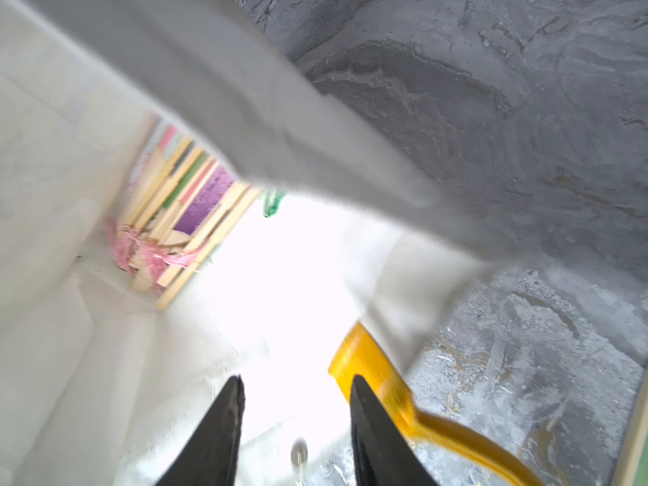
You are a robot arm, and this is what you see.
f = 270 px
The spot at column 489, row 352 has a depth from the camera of 20 centimetres.
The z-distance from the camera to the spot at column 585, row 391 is 18 centimetres.
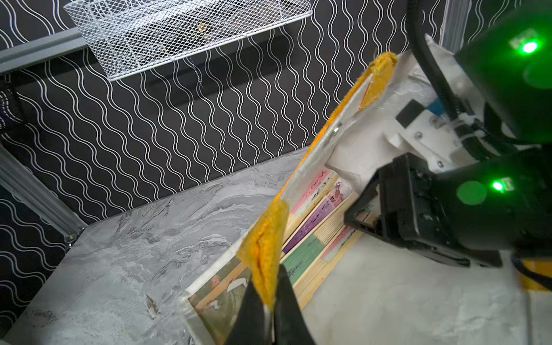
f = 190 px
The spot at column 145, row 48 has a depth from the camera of 32 centimetres.
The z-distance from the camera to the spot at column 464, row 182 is 13 centimetres.
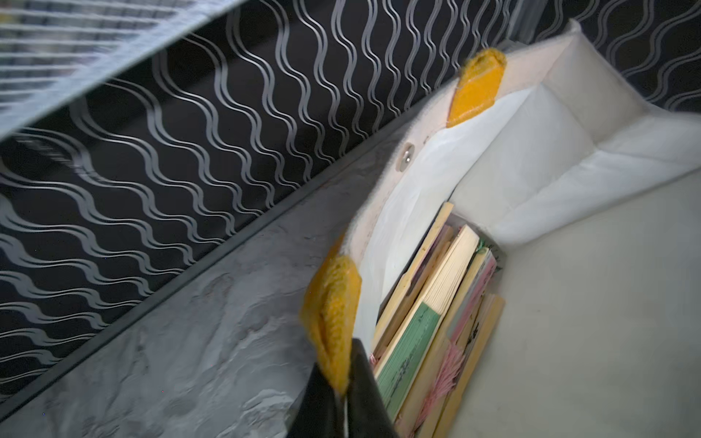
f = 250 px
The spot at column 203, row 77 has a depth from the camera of 26 centimetres.
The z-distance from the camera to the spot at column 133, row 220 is 32 centimetres.
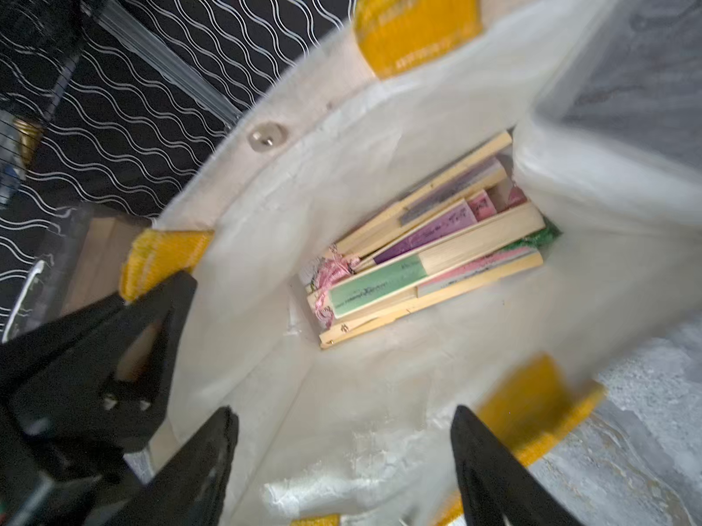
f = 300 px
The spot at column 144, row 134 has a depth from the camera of 61 centimetres.
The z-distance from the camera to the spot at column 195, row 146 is 70 centimetres.
